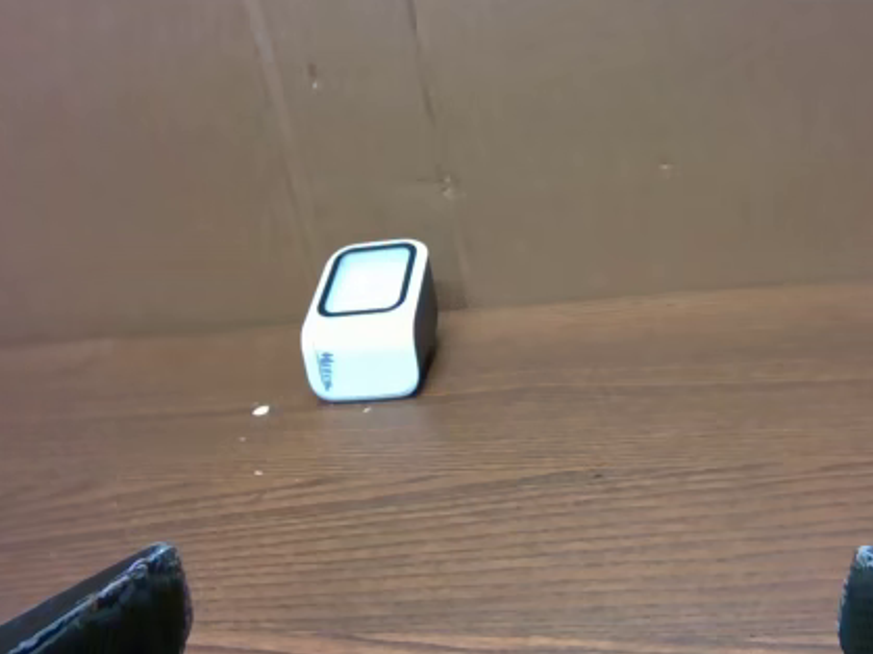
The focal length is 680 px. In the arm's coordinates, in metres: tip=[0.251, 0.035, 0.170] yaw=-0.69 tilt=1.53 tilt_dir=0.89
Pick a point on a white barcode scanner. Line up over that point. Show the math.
White barcode scanner: at (371, 323)
Spot straight below the gripper: below the image
Offset right in the image ≈ -0.125 m
Offset up in the image ≈ 0.381 m
Image right, in the arm's axes = (cos(yaw), sin(yaw)) = (cos(-0.69), sin(-0.69)) = (0.771, -0.637)
Image up, in the arm's axes = (-sin(yaw), cos(yaw)) = (0.637, 0.771)
Move = offset right × image right + offset up × image up = -0.125 × (0.771, -0.637) + 0.381 × (0.637, 0.771) = (0.146, 0.373) m
Goal = tip + move = (0.251, 0.035) + (0.146, 0.373) = (0.397, 0.408) m
Length of the move = √(0.146² + 0.373²) = 0.401 m
Lined up before the move (within 0.02 m)? 0.401 ≥ 0.02, so no
